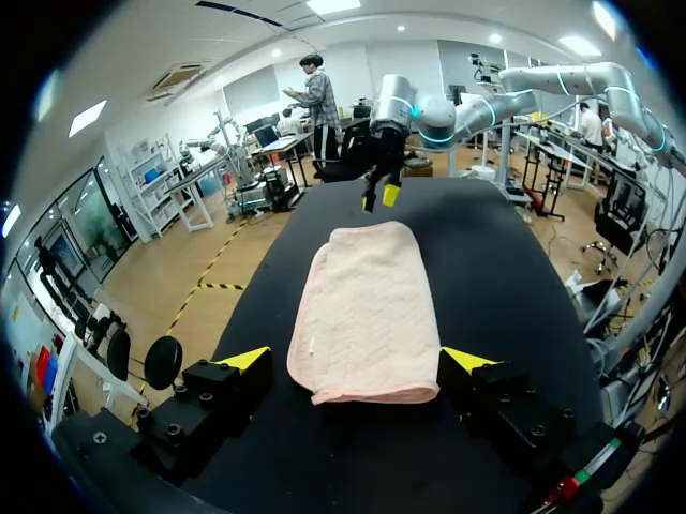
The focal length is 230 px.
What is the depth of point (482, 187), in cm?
64.3
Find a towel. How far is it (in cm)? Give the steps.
Location: (370, 315)
Opposite edges: (297, 313), (435, 311)
Size in pixels = √((435 - 297)² + (313 - 311)²) = 138 px
True size ≈ 22.2 cm
Depth = focal length · true size / size in pixels = 230 · 22.2 / 138 = 37.0 cm
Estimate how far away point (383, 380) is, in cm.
24.4
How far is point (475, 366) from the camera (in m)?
0.08
